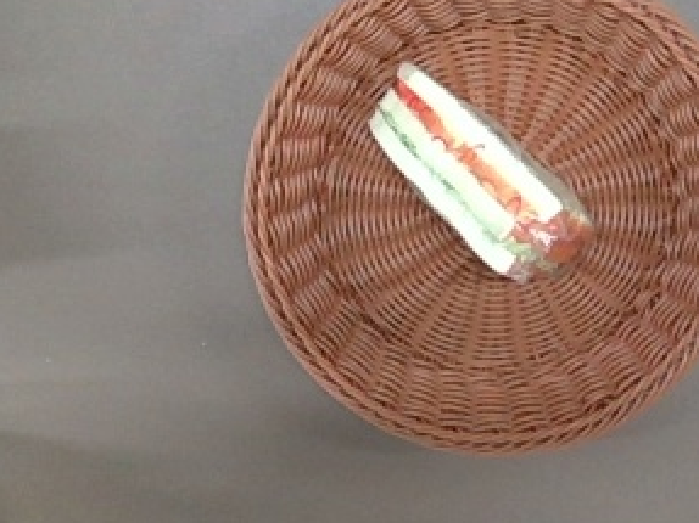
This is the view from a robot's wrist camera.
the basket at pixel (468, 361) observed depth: 60 centimeters
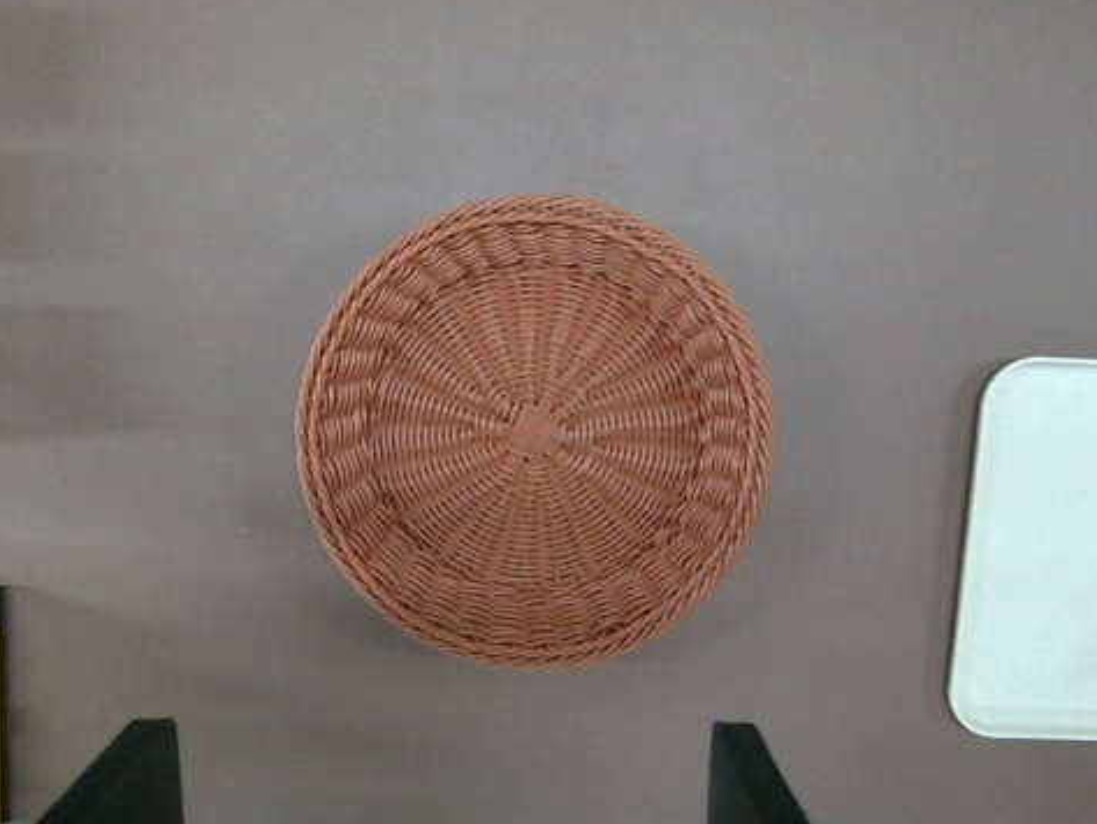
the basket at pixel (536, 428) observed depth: 60 centimeters
